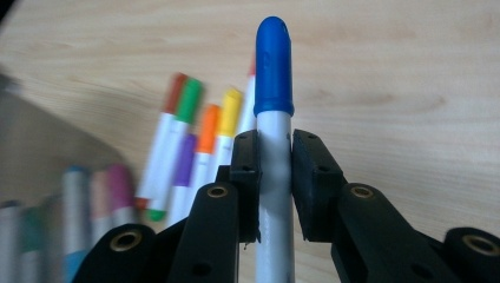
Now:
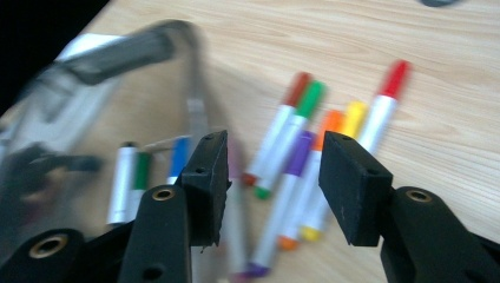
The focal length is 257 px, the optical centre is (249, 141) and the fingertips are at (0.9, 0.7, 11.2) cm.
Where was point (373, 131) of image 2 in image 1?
[248, 116]
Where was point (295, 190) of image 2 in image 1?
[186, 201]
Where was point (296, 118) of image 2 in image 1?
[176, 124]
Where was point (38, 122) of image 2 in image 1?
out of view
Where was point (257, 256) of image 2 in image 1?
out of view
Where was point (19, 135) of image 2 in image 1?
out of view
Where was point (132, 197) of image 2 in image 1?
[23, 261]
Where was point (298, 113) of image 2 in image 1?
[178, 118]
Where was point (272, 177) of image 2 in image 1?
[163, 194]
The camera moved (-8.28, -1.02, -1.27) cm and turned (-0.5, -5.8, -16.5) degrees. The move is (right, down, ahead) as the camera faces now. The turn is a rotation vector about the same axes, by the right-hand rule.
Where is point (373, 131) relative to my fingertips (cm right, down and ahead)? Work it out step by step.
Match in image 1: (248, 116)
Lens distortion: small
With the camera's turn undone = (248, 116) rotated by (0.5, 5.8, 16.5) degrees = (281, 118)
Parallax in x = 281 - 373 = -92 px
Pixels from centre = 281 - 249 = 32 px
Depth = (focal length * move right - pixels from centre * move ahead) / parallax = (257 * (-8.28) - 32 * (-1.27)) / (-92) = (-2127.96 - (-40.64)) / (-92) = -2087.32 / (-92) = 22.7 cm
Right of the camera = (x - centre x) * depth / focal length = (373 - 249) * 22.7 / 257 = 11.0 cm
Down from the camera = (y - centre y) * depth / focal length = (131 - 141) * 22.7 / 257 = -0.9 cm
From the fingertips = (right, down, depth) - fingertips = (11.0, -0.9, 22.7) - (0.9, 0.7, 11.2) = (10.1, -1.6, 11.5) cm
Would closing now pinch that exact spot? no
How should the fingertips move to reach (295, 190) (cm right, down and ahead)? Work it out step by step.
Match in image 1: (186, 201)
Lens distortion: small
With the camera's turn undone = (186, 201) rotated by (0.5, 5.8, 16.5) degrees = (199, 181)
Parallax in x = 199 - 295 = -96 px
Pixels from centre = 199 - 249 = -50 px
Depth = (focal length * move right - pixels from centre * move ahead) / parallax = (257 * (-8.28) - (-50) * (-1.27)) / (-96) = (-2127.96 - 63.5) / (-96) = -2191.46 / (-96) = 22.8 cm
Right of the camera = (x - centre x) * depth / focal length = (295 - 249) * 22.8 / 257 = 4.1 cm
Down from the camera = (y - centre y) * depth / focal length = (190 - 141) * 22.8 / 257 = 4.3 cm
From the fingertips = (right, down, depth) - fingertips = (4.1, 4.3, 22.8) - (0.9, 0.7, 11.2) = (3.2, 3.6, 11.6) cm
Would closing now pinch that exact spot? no
